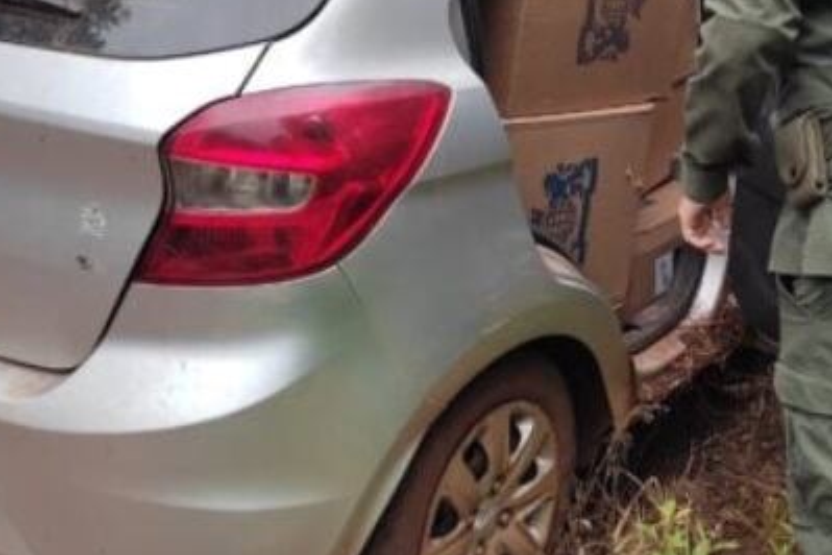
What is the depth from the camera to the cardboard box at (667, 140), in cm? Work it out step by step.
Opposite edges: (677, 77), (660, 186)
Physical span across the line of sight ≈ 26.4 cm
Span in the image = √((677 − 660)² + (186 − 77)²) = 110 px
Focal length ≈ 1340 px
Distance = focal length × physical span / span in the image = 1340 × 26.4 / 110 = 321.6 cm
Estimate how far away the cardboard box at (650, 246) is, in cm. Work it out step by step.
Opposite edges: (670, 180), (626, 318)
Physical span across the line of sight ≈ 35.1 cm
Span in the image = √((670 − 626)² + (318 − 180)²) = 145 px
Distance = focal length × physical span / span in the image = 1340 × 35.1 / 145 = 324.4 cm
